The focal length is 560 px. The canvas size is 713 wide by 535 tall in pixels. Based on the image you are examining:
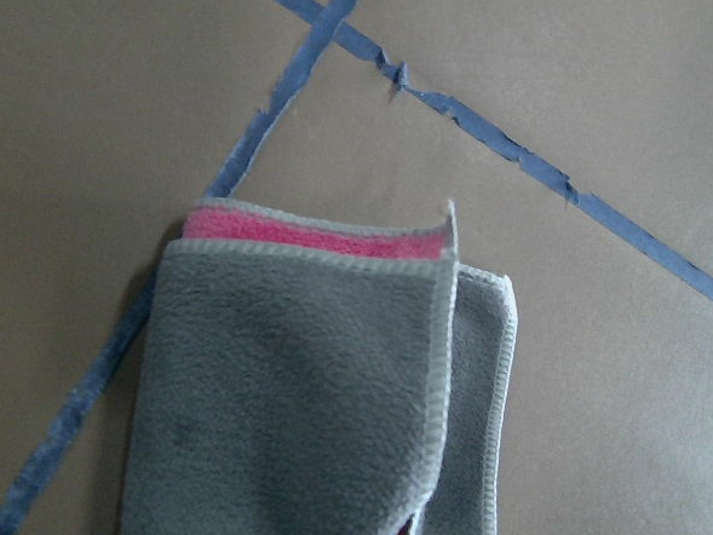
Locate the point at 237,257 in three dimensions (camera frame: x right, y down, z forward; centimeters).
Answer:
(-3.8, -0.3, 18.2)

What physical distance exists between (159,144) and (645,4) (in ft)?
0.797

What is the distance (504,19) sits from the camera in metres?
0.256

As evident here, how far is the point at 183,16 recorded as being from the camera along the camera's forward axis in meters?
0.219

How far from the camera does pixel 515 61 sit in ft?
0.838

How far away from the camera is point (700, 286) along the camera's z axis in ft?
0.884

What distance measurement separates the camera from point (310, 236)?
20.3 centimetres

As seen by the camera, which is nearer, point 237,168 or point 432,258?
point 432,258

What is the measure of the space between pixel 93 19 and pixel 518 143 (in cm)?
17.8

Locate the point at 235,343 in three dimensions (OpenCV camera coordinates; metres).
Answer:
(-0.038, 0.024, 0.177)

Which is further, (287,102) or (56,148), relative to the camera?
(287,102)

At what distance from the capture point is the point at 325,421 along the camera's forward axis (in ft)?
0.537

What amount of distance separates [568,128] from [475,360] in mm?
119

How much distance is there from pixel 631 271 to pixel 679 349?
0.146 ft

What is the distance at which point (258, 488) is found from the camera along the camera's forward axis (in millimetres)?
168

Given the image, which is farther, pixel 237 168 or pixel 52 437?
pixel 237 168

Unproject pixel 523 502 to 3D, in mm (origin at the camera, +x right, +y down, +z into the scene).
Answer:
(71, 99, 235)

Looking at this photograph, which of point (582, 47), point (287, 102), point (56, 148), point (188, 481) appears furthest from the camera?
point (582, 47)

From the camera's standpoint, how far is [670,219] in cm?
26.9

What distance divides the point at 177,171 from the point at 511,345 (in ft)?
0.482

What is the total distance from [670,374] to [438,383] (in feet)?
0.523

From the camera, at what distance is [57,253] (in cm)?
19.8

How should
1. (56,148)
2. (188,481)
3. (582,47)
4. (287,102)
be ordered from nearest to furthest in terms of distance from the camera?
(188,481), (56,148), (287,102), (582,47)
